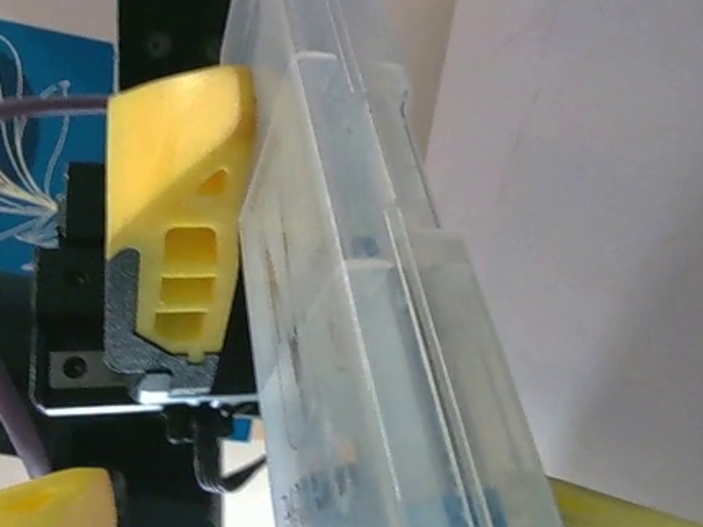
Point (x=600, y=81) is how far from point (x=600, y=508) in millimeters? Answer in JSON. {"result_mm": 403}
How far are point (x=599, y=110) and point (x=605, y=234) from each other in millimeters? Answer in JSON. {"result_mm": 85}
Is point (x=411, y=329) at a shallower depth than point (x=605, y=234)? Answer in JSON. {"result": true}
